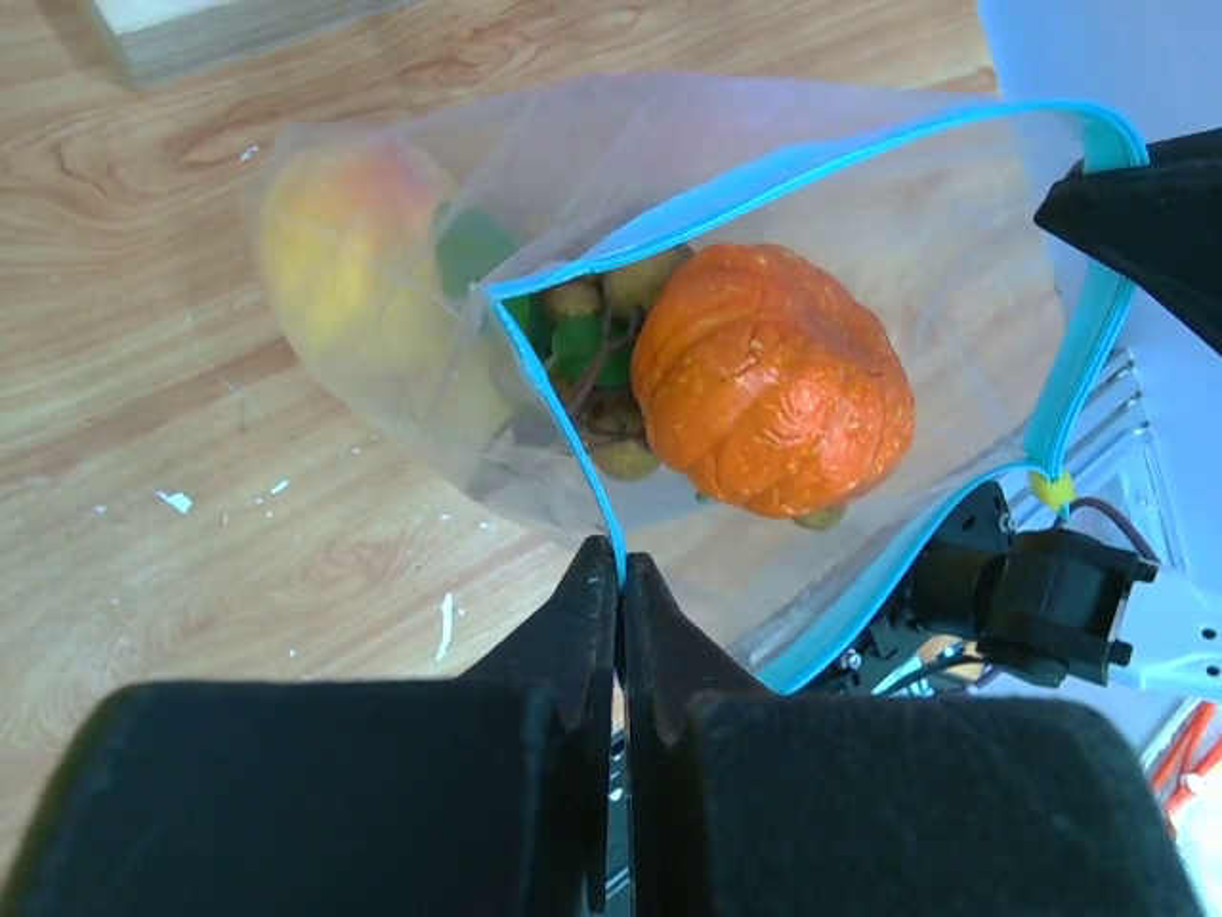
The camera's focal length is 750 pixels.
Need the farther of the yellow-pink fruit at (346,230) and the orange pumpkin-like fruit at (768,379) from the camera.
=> the yellow-pink fruit
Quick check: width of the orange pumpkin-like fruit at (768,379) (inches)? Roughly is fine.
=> 3 inches
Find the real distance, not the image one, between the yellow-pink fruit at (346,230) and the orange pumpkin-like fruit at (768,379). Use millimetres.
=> 244 millimetres
